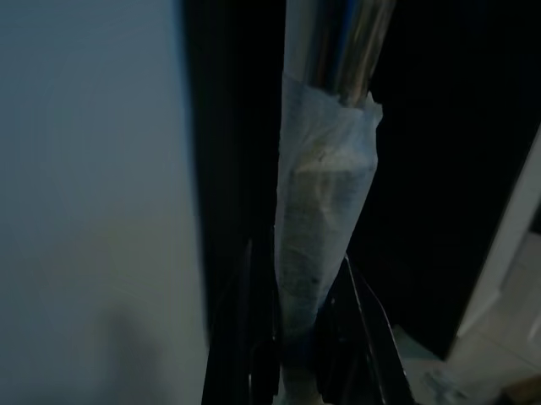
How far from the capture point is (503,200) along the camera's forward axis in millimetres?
855

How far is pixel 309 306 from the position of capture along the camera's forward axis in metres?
0.071
